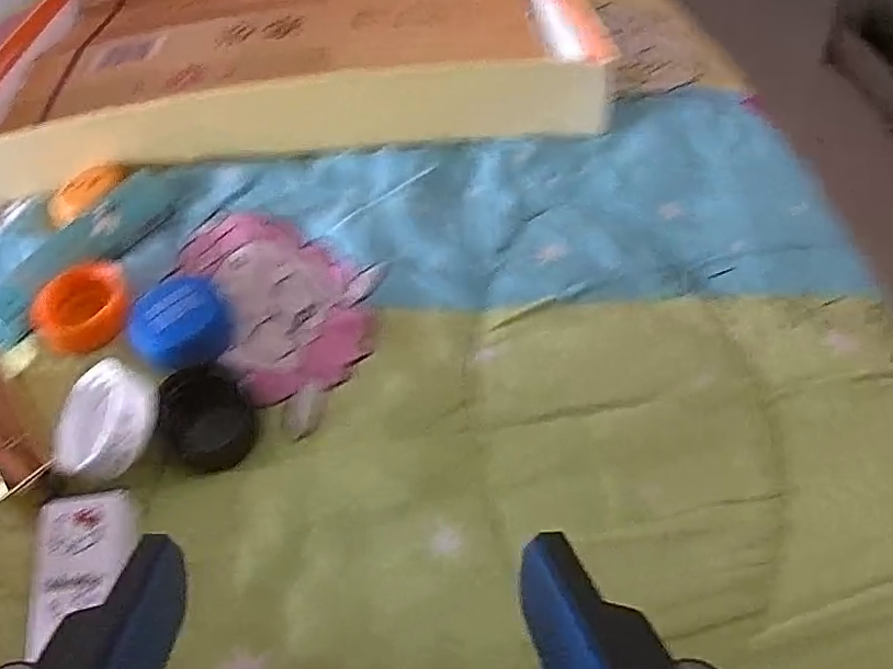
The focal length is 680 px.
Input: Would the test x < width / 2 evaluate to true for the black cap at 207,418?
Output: Yes.
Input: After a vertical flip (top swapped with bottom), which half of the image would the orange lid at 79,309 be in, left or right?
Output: Left.
